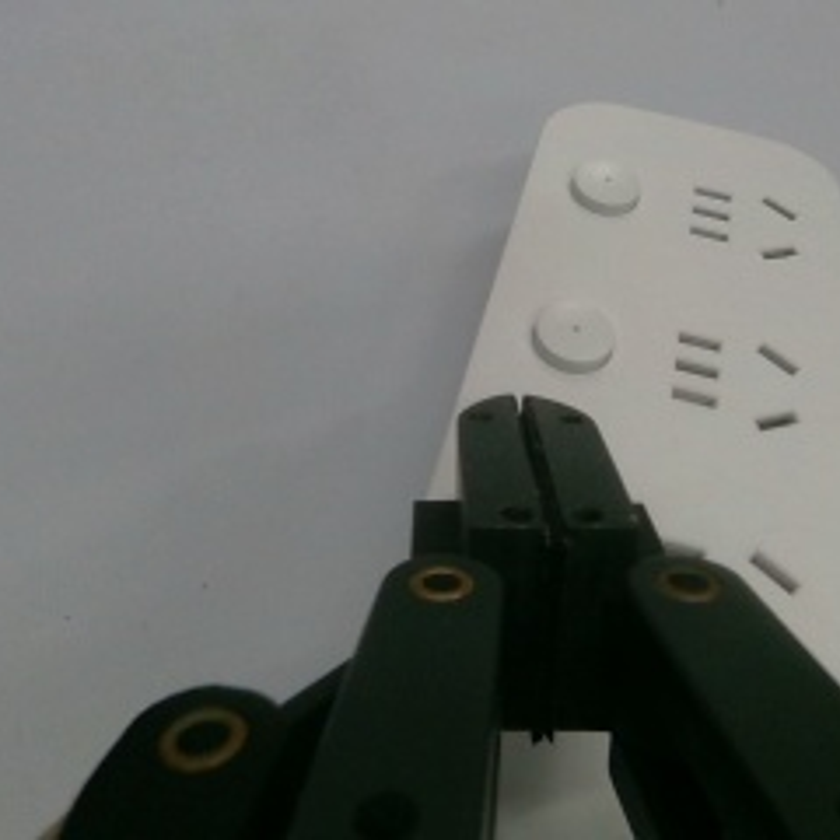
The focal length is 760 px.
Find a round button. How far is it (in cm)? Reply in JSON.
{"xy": [572, 327], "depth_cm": 13.3}
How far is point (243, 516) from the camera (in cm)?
14.4
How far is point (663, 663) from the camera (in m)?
0.064
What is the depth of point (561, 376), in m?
0.130
